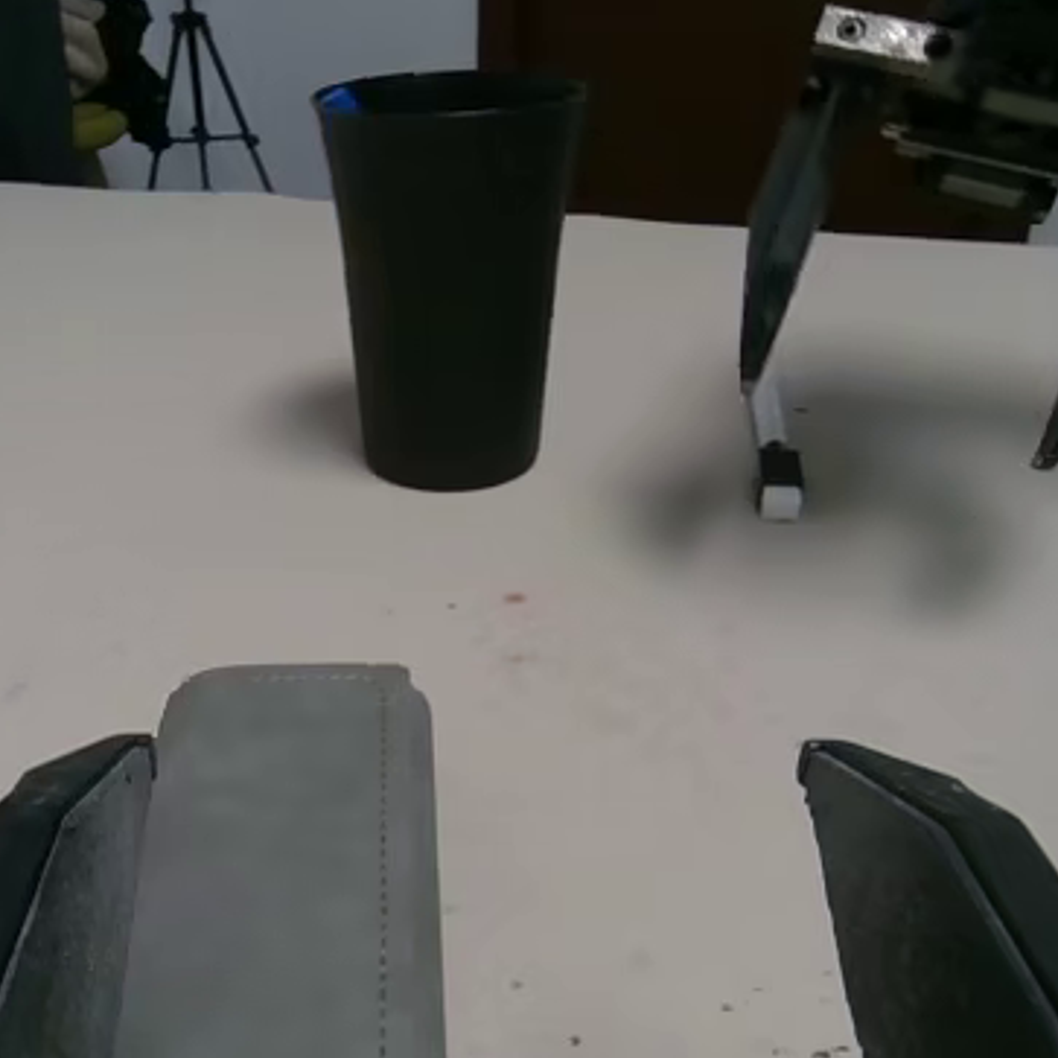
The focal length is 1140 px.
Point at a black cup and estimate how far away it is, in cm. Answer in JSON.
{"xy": [456, 161], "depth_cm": 30.5}
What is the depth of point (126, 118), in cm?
163.4
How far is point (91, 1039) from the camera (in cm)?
9.8
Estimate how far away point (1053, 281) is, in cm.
51.4
